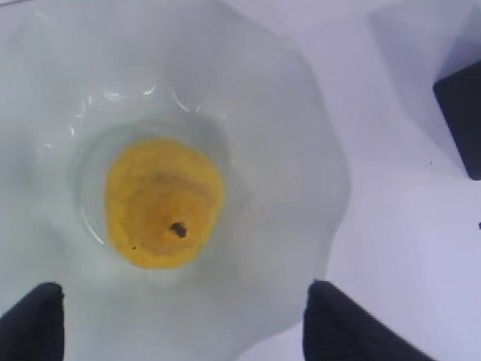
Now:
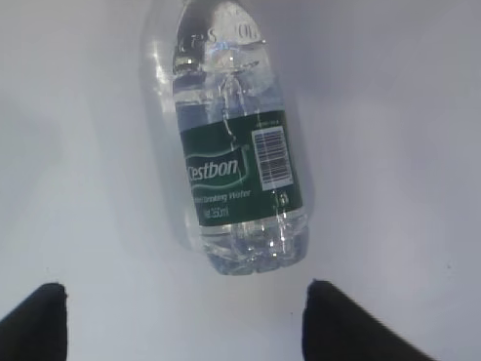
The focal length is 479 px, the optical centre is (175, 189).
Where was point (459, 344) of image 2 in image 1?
out of view
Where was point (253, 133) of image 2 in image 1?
out of view
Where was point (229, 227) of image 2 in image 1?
out of view
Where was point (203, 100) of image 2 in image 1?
out of view
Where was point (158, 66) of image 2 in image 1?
out of view
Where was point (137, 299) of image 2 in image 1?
out of view
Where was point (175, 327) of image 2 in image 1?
out of view
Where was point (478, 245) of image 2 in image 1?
out of view
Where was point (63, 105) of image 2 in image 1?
out of view
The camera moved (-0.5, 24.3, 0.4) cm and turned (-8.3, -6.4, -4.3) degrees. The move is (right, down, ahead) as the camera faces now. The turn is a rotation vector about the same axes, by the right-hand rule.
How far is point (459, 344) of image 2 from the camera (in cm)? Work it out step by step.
In image 1: out of view, so can't triangulate
Depth by eye ≈ 31.6 cm
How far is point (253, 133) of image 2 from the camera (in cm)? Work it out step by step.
In image 1: out of view, so can't triangulate
Depth by eye ≈ 25.5 cm
